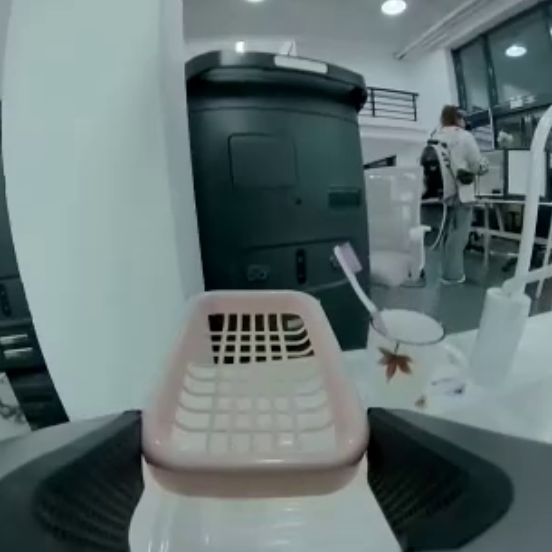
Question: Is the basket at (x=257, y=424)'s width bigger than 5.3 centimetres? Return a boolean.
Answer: true

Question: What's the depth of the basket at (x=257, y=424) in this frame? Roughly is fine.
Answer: Roughly 9 centimetres.

